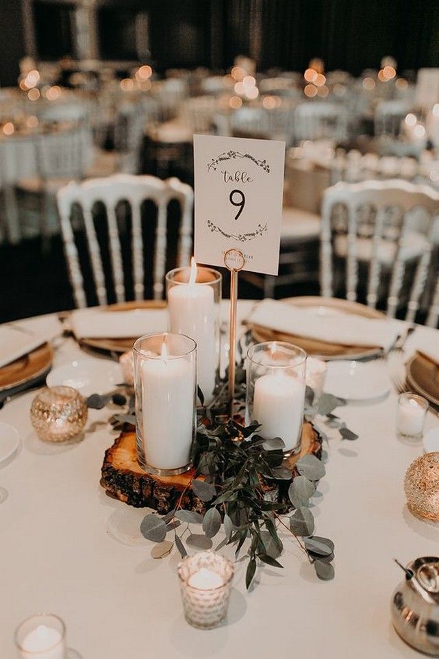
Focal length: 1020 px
Q: In person, which is bigger, the clear glass candle holder at (197, 318) or the thin gold stand rod at (233, 267)?
A: thin gold stand rod
Q: is the table number card thinner than 0.5 ft across
A: Yes
Q: For a two-finger grasp, how wide is the clear glass candle holder at (197, 318)? Use feet. Just the number.
A: 0.2
Q: Quick question, how long is the table number card? Use feet. Just the number.
A: 0.5
Q: How far are the table number card at (239, 201) and the thin gold stand rod at (233, 267) from each other? Use feet. Just the number.
A: 0.3
